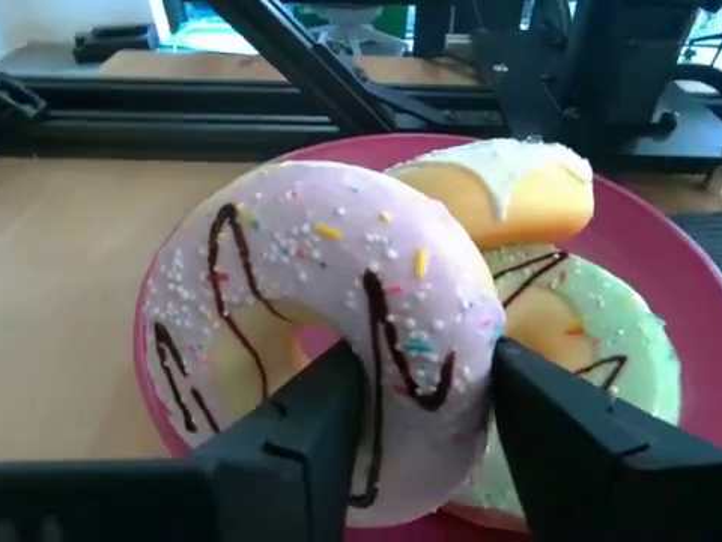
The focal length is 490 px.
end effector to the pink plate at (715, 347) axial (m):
0.042
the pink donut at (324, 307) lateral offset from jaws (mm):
22 left
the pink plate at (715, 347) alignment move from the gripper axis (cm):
9.6 right, 2.1 down
